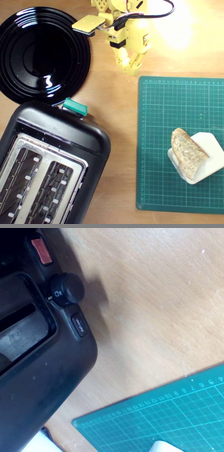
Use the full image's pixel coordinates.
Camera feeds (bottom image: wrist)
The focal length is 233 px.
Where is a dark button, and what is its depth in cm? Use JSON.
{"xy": [79, 324], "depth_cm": 29.1}
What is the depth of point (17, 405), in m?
0.213
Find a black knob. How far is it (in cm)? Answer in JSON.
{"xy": [66, 289], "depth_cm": 25.0}
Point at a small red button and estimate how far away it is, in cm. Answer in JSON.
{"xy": [41, 250], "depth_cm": 25.4}
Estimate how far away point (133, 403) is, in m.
0.406
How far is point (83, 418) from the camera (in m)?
0.501
